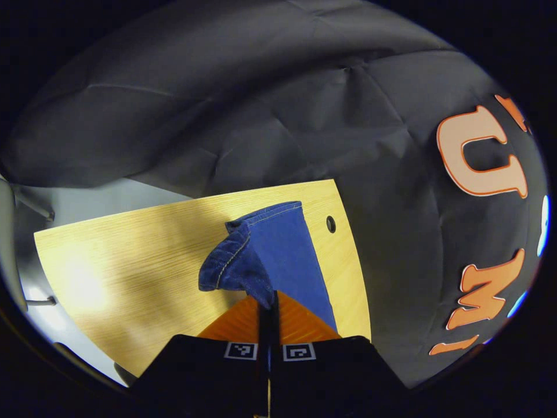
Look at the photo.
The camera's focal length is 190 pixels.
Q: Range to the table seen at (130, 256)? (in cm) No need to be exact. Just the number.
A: 17
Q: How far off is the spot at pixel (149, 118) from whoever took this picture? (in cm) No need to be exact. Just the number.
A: 36
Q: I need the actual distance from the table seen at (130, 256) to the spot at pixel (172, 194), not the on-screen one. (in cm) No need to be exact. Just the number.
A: 84
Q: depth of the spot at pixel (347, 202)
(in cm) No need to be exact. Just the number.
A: 62
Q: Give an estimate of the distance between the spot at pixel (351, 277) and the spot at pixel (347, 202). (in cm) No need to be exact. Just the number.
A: 29
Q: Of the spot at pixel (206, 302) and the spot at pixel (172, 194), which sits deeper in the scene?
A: spot at pixel (172, 194)
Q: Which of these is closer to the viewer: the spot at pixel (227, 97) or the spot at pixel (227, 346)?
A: spot at pixel (227, 346)
